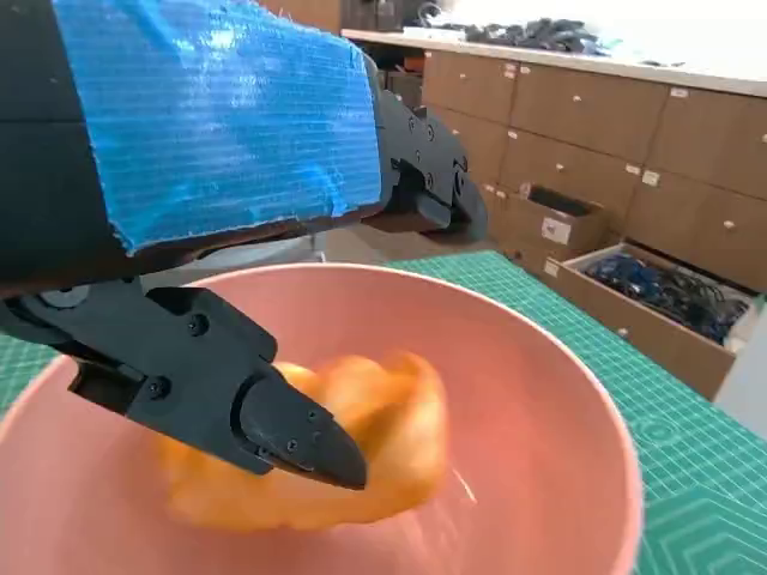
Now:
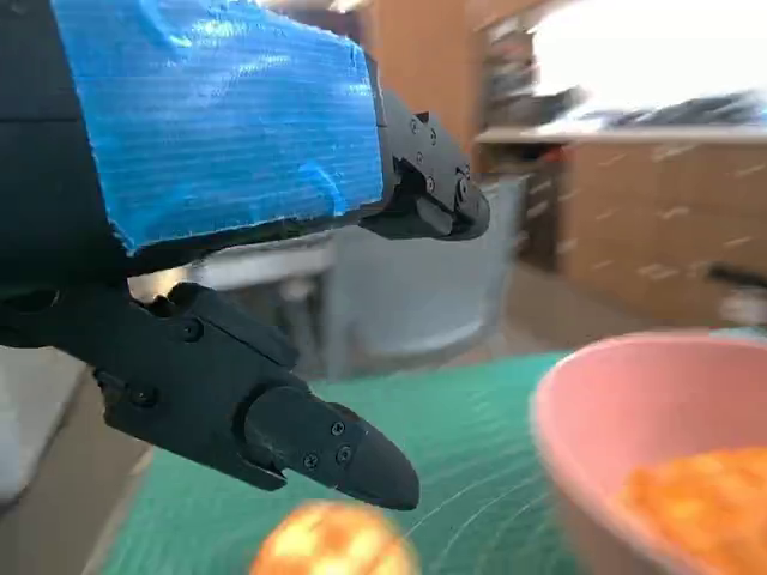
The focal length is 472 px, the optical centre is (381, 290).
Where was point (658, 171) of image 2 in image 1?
[509, 89]
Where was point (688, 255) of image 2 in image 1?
[527, 175]
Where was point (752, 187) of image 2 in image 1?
[583, 114]
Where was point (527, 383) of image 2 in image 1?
hidden
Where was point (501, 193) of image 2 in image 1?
hidden
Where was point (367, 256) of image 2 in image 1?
hidden
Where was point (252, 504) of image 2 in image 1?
out of view
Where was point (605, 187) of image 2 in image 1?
[462, 101]
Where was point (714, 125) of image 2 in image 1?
[563, 48]
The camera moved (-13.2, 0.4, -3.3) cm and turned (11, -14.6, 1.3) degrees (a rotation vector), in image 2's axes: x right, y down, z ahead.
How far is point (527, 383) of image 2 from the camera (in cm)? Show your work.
Match in image 1: hidden, so can't triangulate
Depth by eye ~ 42.2 cm
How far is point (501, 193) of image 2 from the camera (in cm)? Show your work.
Match in image 1: hidden, so can't triangulate
Depth by eye ~ 97.1 cm
